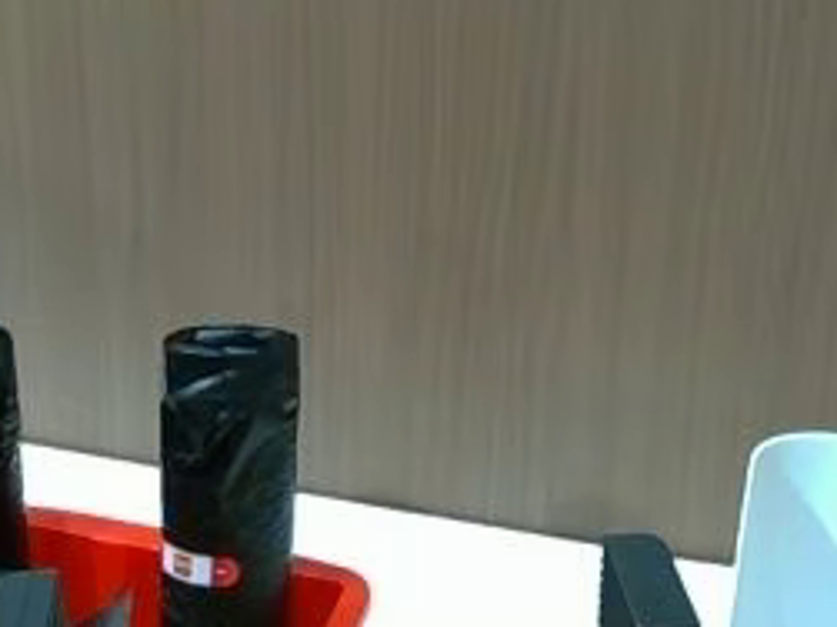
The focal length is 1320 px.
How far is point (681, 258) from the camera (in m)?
0.564
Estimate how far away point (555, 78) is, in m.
0.557
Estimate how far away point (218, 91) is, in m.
0.606
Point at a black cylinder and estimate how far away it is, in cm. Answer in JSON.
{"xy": [231, 388], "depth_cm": 41.8}
